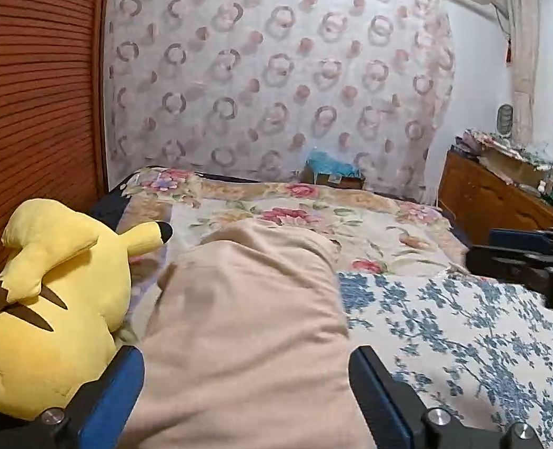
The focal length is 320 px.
camera depth of the point at (x=180, y=128): 1.9 metres.
camera range to the point at (x=435, y=387): 0.2 metres.
the point at (x=446, y=102) z distance from camera: 2.0 metres.
camera range to the point at (x=359, y=13): 1.7 metres.
farther target (the point at (x=500, y=185), the point at (x=295, y=232)): The point at (x=500, y=185).
